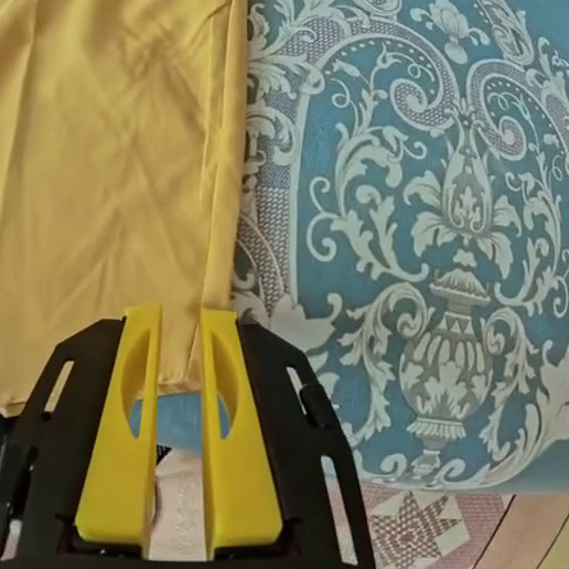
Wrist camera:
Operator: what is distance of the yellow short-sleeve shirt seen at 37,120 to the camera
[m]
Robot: 0.20m
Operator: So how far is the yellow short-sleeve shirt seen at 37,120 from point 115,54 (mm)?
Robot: 76mm
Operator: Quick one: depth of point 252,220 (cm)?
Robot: 23cm
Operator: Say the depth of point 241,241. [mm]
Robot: 224mm
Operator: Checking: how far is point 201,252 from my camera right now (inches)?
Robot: 9in
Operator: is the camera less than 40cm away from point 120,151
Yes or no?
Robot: yes
